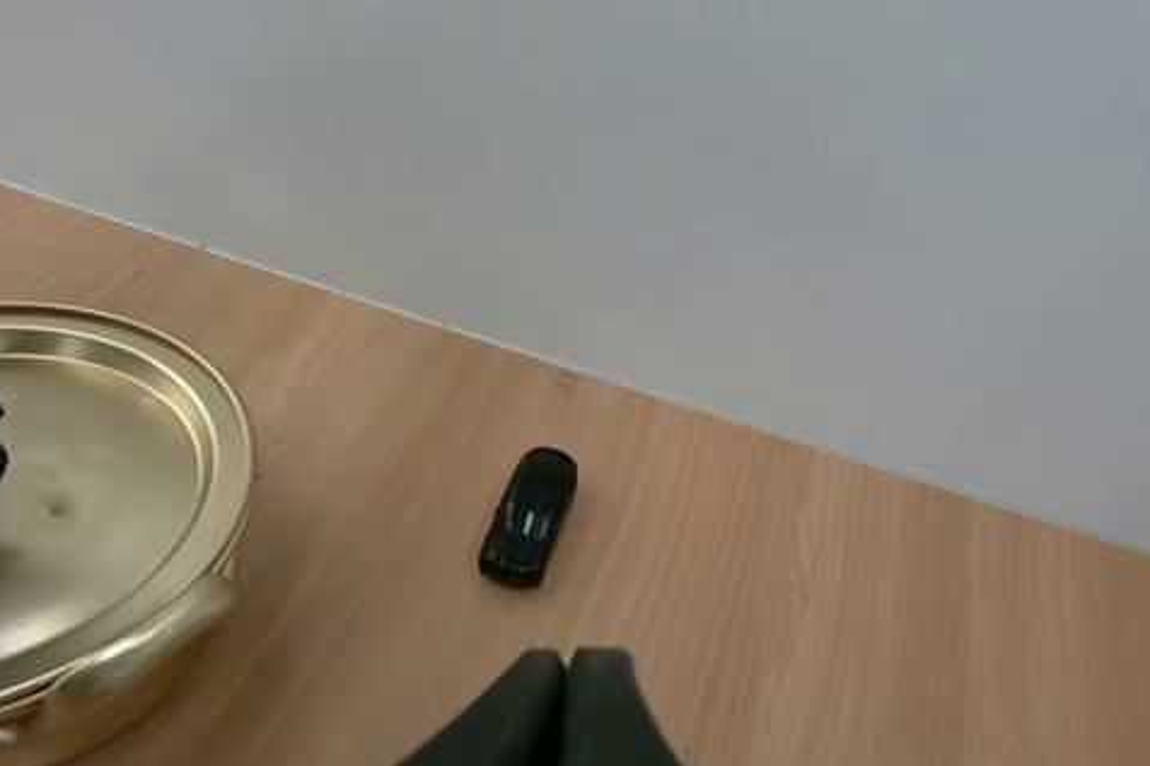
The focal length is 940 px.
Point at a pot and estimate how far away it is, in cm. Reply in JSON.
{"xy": [83, 535], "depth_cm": 28.1}
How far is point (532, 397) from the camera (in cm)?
46.8
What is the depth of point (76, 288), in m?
0.459
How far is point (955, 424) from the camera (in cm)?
45.3
